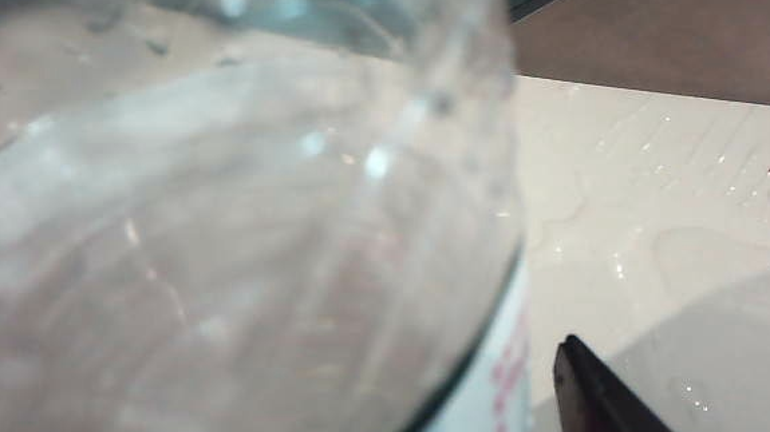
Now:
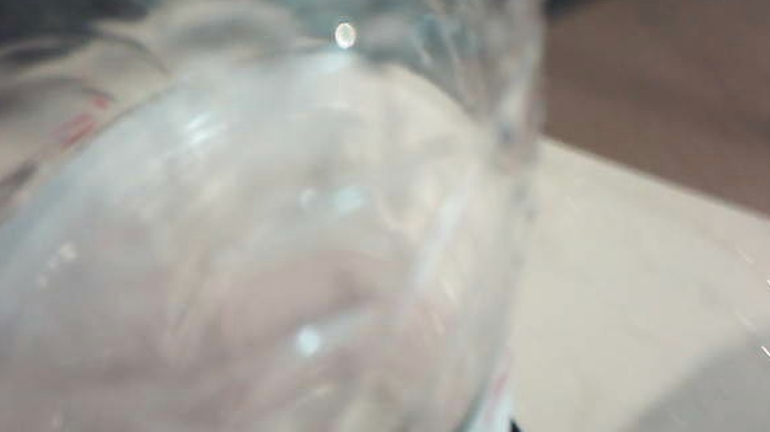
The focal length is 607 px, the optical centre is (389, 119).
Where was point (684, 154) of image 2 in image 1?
hidden
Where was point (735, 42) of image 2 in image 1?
[684, 20]
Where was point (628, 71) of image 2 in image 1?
[581, 60]
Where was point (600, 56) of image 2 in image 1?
[553, 50]
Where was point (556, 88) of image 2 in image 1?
hidden
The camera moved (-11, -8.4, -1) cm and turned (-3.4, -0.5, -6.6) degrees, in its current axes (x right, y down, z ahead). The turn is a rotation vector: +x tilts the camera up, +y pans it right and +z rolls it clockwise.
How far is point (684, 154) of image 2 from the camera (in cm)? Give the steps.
Same point in image 1: hidden, so can't triangulate
Depth ≈ 170.7 cm
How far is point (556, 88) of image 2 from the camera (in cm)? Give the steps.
Same point in image 1: hidden, so can't triangulate
Depth ≈ 200.1 cm
